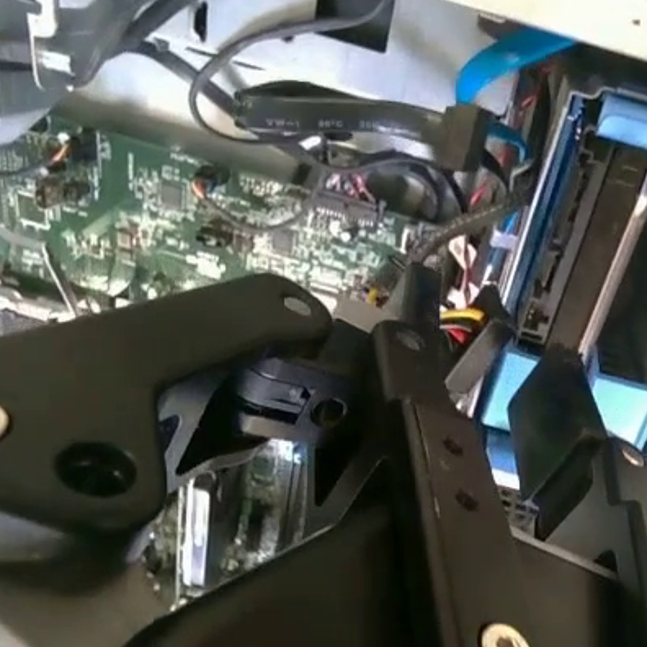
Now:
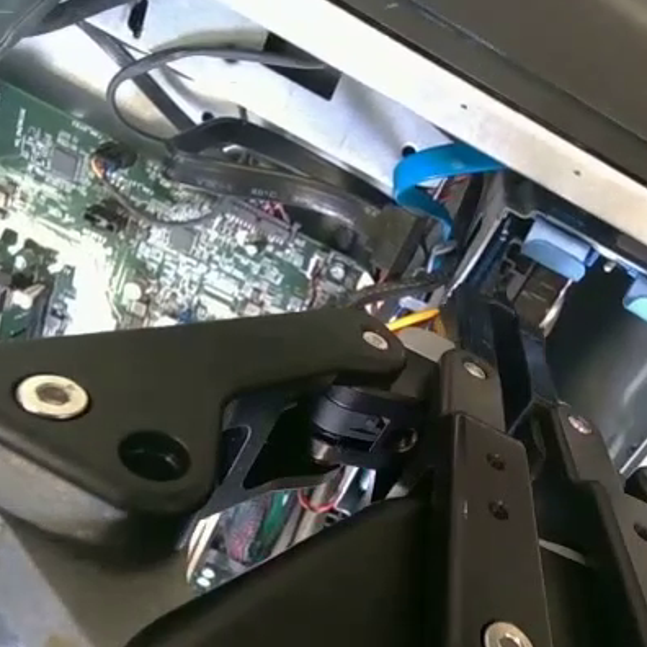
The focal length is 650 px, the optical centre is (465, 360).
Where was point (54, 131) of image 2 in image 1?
[158, 167]
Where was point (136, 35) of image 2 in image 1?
[202, 38]
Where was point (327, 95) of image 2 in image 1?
[382, 48]
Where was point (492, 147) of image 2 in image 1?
[541, 20]
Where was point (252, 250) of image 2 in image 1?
[346, 238]
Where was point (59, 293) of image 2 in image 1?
hidden
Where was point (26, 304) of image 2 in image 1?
hidden
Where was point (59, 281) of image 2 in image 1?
hidden
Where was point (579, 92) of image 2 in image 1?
out of view
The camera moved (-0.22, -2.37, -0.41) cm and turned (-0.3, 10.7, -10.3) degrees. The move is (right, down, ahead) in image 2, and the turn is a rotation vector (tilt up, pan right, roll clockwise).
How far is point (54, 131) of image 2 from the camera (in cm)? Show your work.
In image 1: (158, 167)
Lens distortion: small
With the camera's turn undone = (158, 167) rotated by (0.3, -10.7, 10.3) degrees = (40, 72)
Disparity in y = 72 - 131 = -59 px
Pixels from centre = 72 - 360 = -288 px
Depth = (focal length · move down - pixels from centre · move ahead) / disparity = (650 · (-2.37) - (-288) · (-0.41)) / (-59) = (-1540.5 - 118.08) / (-59) = -1658.58 / (-59) = 28.1 cm
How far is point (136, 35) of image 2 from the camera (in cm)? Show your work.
In image 1: (202, 38)
Lens distortion: small
With the camera's turn undone = (202, 38) rotated by (0.3, -10.7, 10.3) degrees = (118, -53)
Disparity in y = -53 - 35 = -88 px
Pixels from centre = -53 - 360 = -413 px
Depth = (focal length · move down - pixels from centre · move ahead) / disparity = (650 · (-2.37) - (-413) · (-0.41)) / (-88) = (-1540.5 - 169.33) / (-88) = -1709.83 / (-88) = 19.4 cm
